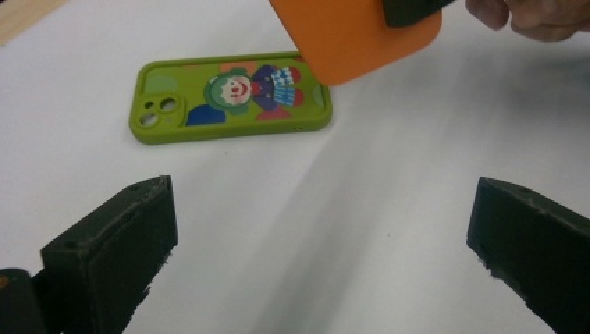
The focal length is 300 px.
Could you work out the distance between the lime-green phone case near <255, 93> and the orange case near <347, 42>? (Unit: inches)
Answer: approximately 3.8 in
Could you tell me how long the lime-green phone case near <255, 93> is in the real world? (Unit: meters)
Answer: approximately 0.150 m
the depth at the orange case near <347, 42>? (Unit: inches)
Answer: approximately 6.3 in
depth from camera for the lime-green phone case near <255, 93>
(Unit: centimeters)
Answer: approximately 23.5 cm
